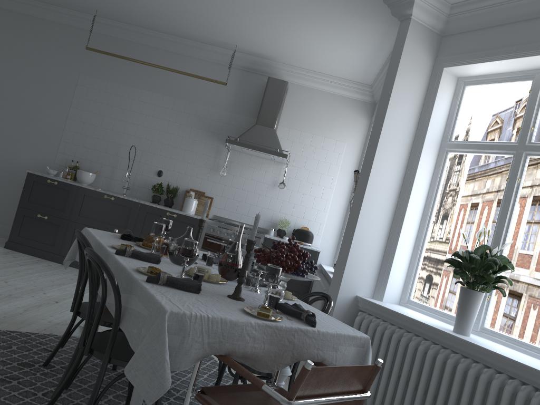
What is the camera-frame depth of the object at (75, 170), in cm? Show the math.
Edge pixels: (76, 161), (76, 180)
Actual size across the view ≈ 26.5 cm
Apparent size = 180 - 161 = 19 px
Focal length ≈ 470 px
Distance from the camera = focal length · actual size / apparent size = 470 · 26.5 / 19 = 655.5 cm
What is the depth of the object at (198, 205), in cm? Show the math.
Edge pixels: (183, 199), (212, 207)
Actual size across the view ≈ 40.8 cm
Apparent size = √((212 - 183)² + (207 - 199)²) = 30 px
Distance from the camera = focal length · actual size / apparent size = 470 · 40.8 / 30 = 639.2 cm
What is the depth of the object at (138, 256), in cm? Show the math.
Edge pixels: (116, 249), (160, 260)
Actual size across the view ≈ 26.0 cm
Apparent size = √((160 - 116)² + (260 - 249)²) = 45 px
Distance from the camera = focal length · actual size / apparent size = 470 · 26.0 / 45 = 271.6 cm
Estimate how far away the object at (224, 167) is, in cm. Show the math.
Edge pixels: (228, 150), (222, 176)
Actual size across the view ≈ 36.7 cm
Apparent size = √((228 - 222)² + (176 - 150)²) = 27 px
Distance from the camera = focal length · actual size / apparent size = 470 · 36.7 / 27 = 638.9 cm
